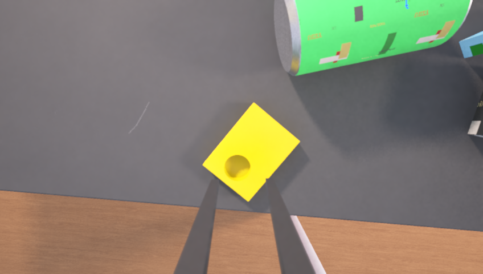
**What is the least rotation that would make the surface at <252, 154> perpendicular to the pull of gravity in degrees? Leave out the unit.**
0

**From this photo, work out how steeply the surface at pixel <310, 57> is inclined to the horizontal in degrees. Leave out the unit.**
50

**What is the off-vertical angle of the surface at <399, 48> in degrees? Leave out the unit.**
20

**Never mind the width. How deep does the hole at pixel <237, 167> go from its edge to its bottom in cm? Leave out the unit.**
1

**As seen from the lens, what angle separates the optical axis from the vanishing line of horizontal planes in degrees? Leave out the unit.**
84

